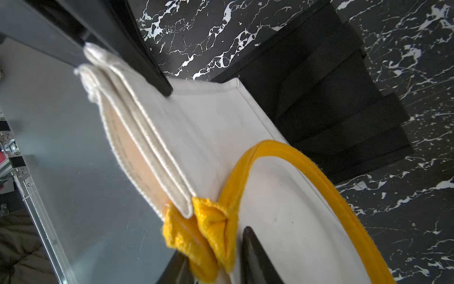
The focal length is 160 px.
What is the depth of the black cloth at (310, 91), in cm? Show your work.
Actual span ≈ 26.3 cm
Edges: (270, 37), (369, 171)
Span in the image = √((369 − 270)² + (171 − 37)²) = 167 px
Distance from the camera = focal length × actual span ÷ span in the image = 160 × 26.3 ÷ 167 = 25.2 cm
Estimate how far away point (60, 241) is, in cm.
47.7
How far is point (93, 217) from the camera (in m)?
0.43
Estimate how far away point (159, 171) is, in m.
0.07
